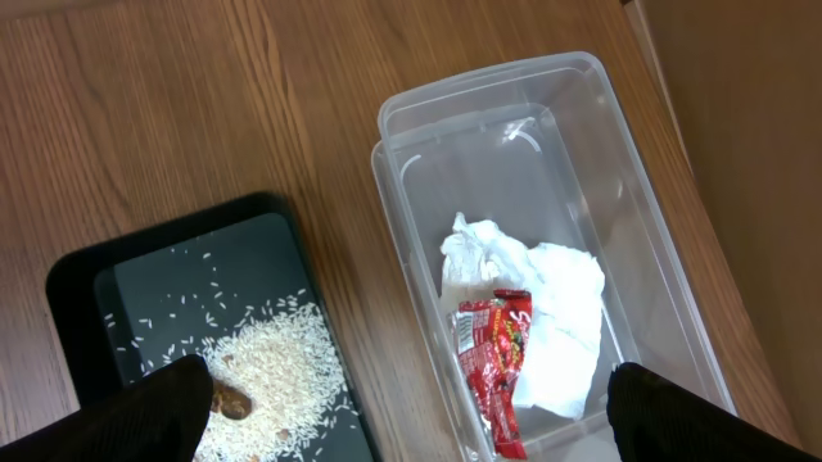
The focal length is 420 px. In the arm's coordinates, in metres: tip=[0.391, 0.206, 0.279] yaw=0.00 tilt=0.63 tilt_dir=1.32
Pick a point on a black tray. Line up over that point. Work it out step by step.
Black tray: pixel (77, 275)
Going straight down, the gripper lands at: (355, 318)
Gap right in the picture ≈ -0.225 m
Gap up in the picture ≈ 0.033 m
Picture right, in the arm's axes = (cos(yaw), sin(yaw)) = (cos(0.00), sin(0.00)) = (1.000, 0.000)
Picture up, in the arm's axes = (-sin(yaw), cos(yaw)) = (0.000, 1.000)
Move = gap right * picture right + gap up * picture up = -0.225 * (1.000, 0.000) + 0.033 * (0.000, 1.000) = (-0.225, 0.033) m
New position = tip + move = (0.391, 0.206) + (-0.225, 0.033) = (0.166, 0.239) m
Length of the move = sqrt((-0.225)^2 + 0.033^2) = 0.227 m
Lined up to begin with (within 0.02 m)? 0.227 >= 0.02, so no
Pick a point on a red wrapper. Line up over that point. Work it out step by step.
Red wrapper: pixel (495, 366)
Going straight down, the gripper lands at: (355, 318)
Gap right in the picture ≈ 0.109 m
Gap up in the picture ≈ -0.035 m
Picture right, in the arm's axes = (cos(yaw), sin(yaw)) = (cos(0.00), sin(0.00)) = (1.000, 0.000)
Picture up, in the arm's axes = (-sin(yaw), cos(yaw)) = (0.000, 1.000)
Move = gap right * picture right + gap up * picture up = 0.109 * (1.000, 0.000) + (-0.035) * (0.000, 1.000) = (0.109, -0.035) m
New position = tip + move = (0.391, 0.206) + (0.109, -0.035) = (0.500, 0.171) m
Length of the move = sqrt(0.109^2 + (-0.035)^2) = 0.114 m
Lined up to begin with (within 0.02 m)? 0.114 >= 0.02, so no
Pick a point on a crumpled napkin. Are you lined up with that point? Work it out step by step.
Crumpled napkin: pixel (546, 302)
Going straight down, the gripper lands at: (355, 318)
Gap right in the picture ≈ 0.167 m
Gap up in the picture ≈ 0.015 m
Picture right, in the arm's axes = (cos(yaw), sin(yaw)) = (cos(0.00), sin(0.00)) = (1.000, 0.000)
Picture up, in the arm's axes = (-sin(yaw), cos(yaw)) = (0.000, 1.000)
Move = gap right * picture right + gap up * picture up = 0.167 * (1.000, 0.000) + 0.015 * (0.000, 1.000) = (0.167, 0.015) m
New position = tip + move = (0.391, 0.206) + (0.167, 0.015) = (0.558, 0.221) m
Length of the move = sqrt(0.167^2 + 0.015^2) = 0.168 m
Lined up (within 0.02 m)? 0.168 >= 0.02, so no
